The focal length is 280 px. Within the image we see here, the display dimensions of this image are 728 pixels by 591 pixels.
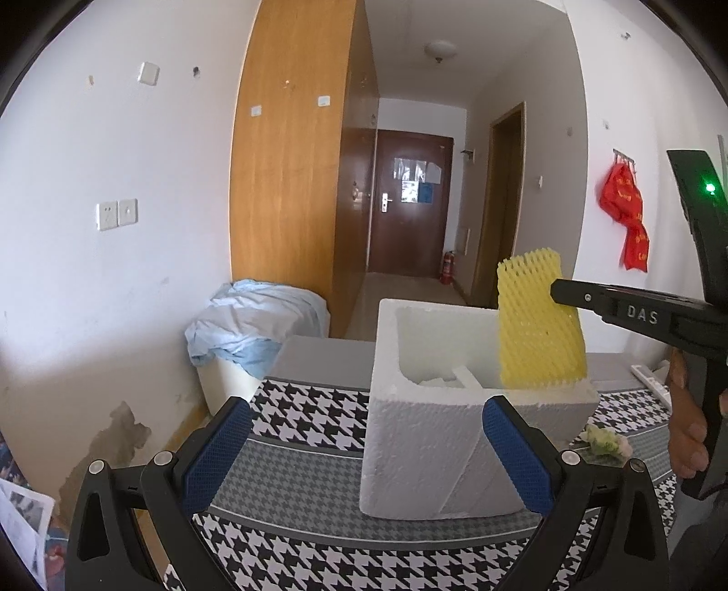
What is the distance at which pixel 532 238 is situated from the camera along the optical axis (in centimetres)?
164.2

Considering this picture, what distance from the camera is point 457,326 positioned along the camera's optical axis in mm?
303

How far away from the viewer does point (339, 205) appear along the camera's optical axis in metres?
1.37

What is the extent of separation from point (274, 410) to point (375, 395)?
25.2 centimetres

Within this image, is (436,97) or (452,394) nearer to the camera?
(452,394)

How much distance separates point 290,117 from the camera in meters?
1.10

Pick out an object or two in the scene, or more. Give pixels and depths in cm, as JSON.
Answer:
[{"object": "sleeve", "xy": [537, 328], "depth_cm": 17.9}, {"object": "houndstooth cloth", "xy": [291, 464], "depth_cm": 27.6}]

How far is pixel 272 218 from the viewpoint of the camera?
4.329ft

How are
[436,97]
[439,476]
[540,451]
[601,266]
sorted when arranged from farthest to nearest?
[436,97]
[601,266]
[439,476]
[540,451]

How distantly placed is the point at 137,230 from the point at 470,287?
2.98 m

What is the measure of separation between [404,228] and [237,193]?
9.084ft

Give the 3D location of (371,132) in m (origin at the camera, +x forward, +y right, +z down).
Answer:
(2.476, 0.053, -1.916)

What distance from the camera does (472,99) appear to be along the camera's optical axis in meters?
2.57

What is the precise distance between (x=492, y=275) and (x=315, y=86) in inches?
95.91

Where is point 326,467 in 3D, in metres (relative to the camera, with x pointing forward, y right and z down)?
(0.279, -0.045, 0.169)

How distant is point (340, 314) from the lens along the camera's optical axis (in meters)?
1.80

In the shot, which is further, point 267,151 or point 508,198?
point 508,198

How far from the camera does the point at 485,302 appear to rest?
2.86 meters
